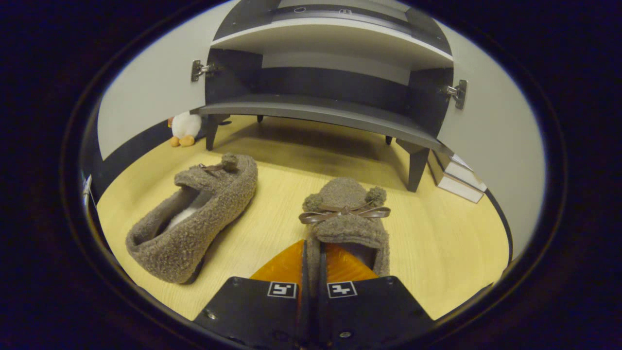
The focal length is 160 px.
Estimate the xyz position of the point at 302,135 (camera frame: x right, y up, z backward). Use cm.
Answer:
(-2.4, 13.3, -40.9)

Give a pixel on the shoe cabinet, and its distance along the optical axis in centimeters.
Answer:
(316, 114), 19.7 centimeters

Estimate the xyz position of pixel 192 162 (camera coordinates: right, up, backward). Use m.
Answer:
(-0.262, 0.039, -0.266)

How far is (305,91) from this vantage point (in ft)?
1.352

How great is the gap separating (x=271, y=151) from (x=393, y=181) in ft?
0.873

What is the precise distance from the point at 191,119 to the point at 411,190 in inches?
21.68

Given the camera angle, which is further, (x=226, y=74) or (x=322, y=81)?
(x=322, y=81)

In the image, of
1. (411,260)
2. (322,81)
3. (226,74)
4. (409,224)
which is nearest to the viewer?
(411,260)

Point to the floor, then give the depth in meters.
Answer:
(437, 243), 0.168 meters

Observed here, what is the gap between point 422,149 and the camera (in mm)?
221

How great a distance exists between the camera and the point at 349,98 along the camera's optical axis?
40.2 centimetres

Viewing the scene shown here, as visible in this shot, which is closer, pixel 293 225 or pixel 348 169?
pixel 293 225

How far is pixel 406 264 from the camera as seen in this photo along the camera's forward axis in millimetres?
147

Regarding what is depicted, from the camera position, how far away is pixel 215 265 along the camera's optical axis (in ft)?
0.420

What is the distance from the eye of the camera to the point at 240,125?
1.440 feet

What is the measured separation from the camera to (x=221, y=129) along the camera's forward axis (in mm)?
408

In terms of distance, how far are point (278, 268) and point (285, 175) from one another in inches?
7.64

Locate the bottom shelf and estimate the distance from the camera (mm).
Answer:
(340, 119), 195 mm

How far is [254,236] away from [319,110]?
21.0 centimetres

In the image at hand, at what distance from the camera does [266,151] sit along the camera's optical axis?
32.5 cm
